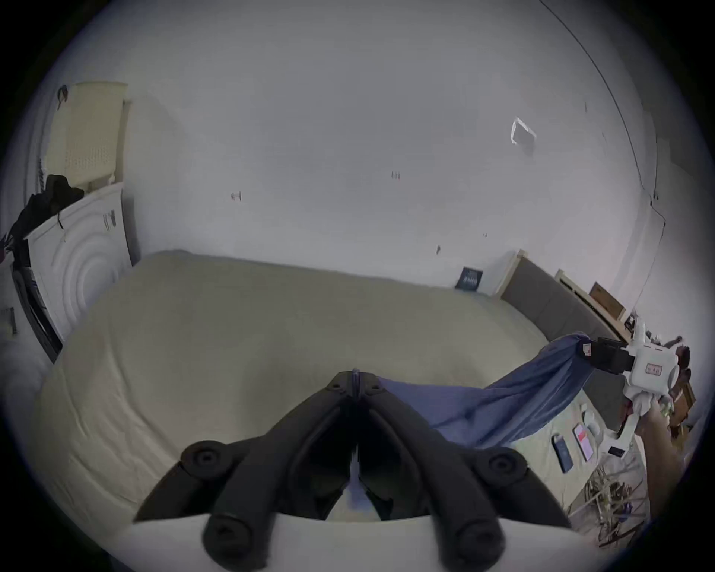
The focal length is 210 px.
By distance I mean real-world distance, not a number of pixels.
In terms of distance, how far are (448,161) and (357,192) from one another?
0.45m

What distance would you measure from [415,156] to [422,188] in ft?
0.49

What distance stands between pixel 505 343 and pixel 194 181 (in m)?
1.53

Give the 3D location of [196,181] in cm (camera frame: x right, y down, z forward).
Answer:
(-69.0, -45.3, 65.4)

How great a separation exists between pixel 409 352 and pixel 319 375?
28.9cm

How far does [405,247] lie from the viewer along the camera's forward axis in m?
1.00

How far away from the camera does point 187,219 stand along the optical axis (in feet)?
2.39

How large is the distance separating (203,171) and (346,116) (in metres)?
0.63

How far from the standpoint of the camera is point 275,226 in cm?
83.9

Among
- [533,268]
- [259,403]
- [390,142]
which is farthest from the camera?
[533,268]

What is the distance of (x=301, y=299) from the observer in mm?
721

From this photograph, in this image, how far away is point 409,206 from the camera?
89.2 centimetres

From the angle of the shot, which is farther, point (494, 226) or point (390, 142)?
point (494, 226)

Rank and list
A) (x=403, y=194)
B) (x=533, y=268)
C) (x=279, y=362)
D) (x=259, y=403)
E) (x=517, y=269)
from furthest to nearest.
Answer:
(x=517, y=269) → (x=533, y=268) → (x=403, y=194) → (x=279, y=362) → (x=259, y=403)

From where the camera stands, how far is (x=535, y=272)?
0.95 metres

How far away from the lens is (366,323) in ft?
2.29

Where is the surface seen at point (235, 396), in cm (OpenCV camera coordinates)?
(-26.1, 23.3, 36.1)

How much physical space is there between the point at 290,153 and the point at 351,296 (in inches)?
24.42

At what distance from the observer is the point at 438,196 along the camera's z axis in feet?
2.90

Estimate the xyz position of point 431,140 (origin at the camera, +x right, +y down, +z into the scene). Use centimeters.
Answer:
(31.6, -63.1, 73.3)

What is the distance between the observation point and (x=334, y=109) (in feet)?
2.03

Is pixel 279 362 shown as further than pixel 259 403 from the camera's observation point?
Yes

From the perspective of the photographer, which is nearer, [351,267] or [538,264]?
[351,267]
